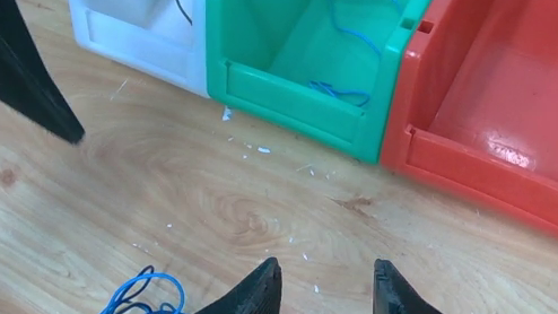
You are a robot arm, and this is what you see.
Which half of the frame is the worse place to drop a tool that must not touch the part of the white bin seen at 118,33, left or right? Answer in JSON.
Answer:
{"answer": "left"}
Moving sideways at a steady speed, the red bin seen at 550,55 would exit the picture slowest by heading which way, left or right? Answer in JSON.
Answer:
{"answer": "left"}
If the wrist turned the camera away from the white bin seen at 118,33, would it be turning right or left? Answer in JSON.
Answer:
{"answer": "right"}
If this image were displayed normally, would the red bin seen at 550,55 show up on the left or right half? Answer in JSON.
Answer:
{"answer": "right"}
